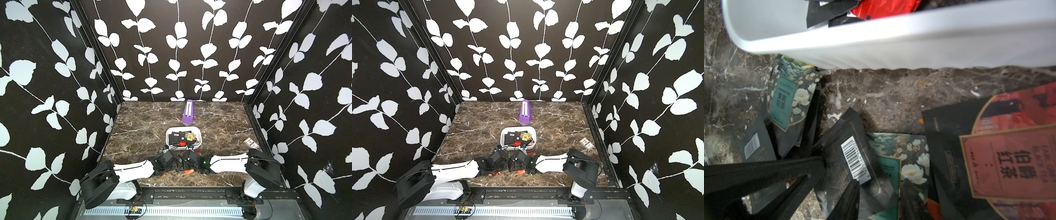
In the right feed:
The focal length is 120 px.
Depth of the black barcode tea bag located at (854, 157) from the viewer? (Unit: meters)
About 0.113 meters from the camera.
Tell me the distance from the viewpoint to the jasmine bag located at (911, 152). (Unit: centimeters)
The camera is 9.8 centimeters from the jasmine bag located at (911, 152).
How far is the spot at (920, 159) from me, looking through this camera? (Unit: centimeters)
I'd estimate 9.5 centimeters.
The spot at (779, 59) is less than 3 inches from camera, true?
No.
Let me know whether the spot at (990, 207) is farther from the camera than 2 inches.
Yes.
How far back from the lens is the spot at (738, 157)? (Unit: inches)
The spot at (738, 157) sits about 7.7 inches away.
